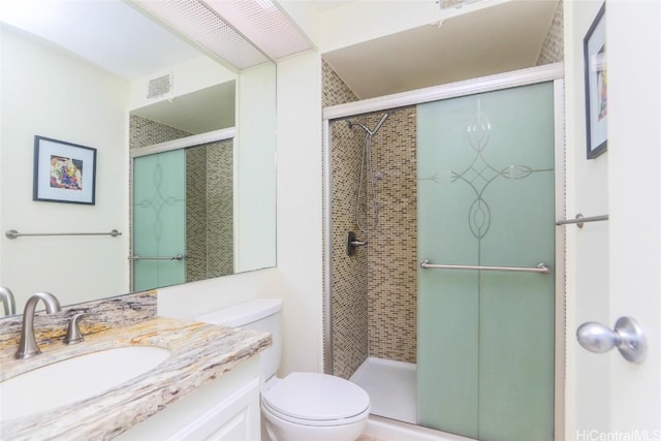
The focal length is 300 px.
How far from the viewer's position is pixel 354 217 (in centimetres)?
233

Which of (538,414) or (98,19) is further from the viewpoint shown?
(538,414)

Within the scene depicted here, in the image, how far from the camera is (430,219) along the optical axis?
5.34ft

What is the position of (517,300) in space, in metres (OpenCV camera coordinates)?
(0.91, 0.39, 1.45)

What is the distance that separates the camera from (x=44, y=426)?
0.50m

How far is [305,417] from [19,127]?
138cm

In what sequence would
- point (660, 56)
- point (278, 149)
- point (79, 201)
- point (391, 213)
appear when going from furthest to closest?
point (391, 213), point (278, 149), point (79, 201), point (660, 56)

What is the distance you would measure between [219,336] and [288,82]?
63.3 inches

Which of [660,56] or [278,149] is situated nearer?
[660,56]

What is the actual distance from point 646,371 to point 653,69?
1.34 feet

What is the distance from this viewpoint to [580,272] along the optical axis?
1.25 metres

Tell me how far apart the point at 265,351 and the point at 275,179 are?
1022 mm

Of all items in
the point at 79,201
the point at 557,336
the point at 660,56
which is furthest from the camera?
the point at 557,336

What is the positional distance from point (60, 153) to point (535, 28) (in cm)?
230

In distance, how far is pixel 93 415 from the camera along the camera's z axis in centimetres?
52

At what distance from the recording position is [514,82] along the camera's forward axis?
56.1 inches

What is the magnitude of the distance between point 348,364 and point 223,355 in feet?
5.35

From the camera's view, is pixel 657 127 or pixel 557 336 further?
pixel 557 336

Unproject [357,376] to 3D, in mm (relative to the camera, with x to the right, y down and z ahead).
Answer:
(213, 1213, 2320)

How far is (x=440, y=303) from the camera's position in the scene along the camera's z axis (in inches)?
63.1

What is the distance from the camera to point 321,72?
6.15ft

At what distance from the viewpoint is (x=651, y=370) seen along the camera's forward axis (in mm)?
398

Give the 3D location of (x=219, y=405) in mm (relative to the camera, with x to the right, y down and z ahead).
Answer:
(-281, 468, 756)
